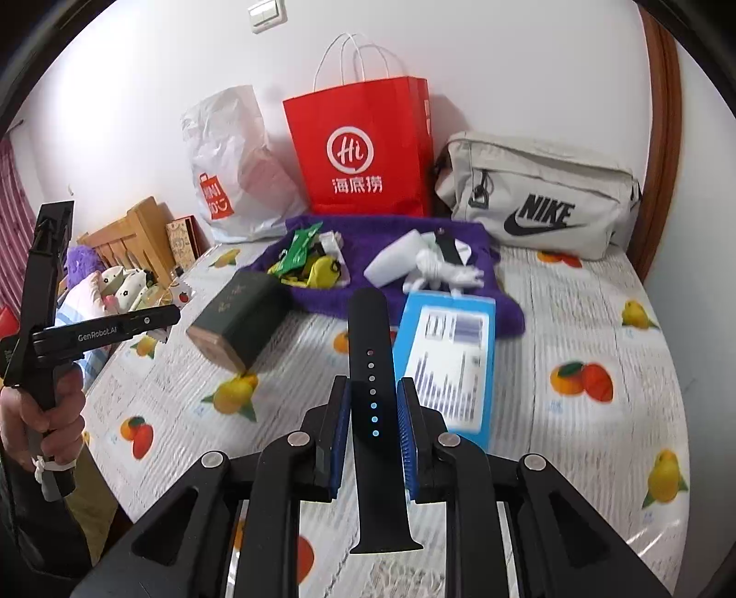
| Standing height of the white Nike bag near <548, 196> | 16.7 cm |
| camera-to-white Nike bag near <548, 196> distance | 34.5 cm |
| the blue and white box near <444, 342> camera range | 23.4 cm |
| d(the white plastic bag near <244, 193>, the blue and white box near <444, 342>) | 44.1 cm |
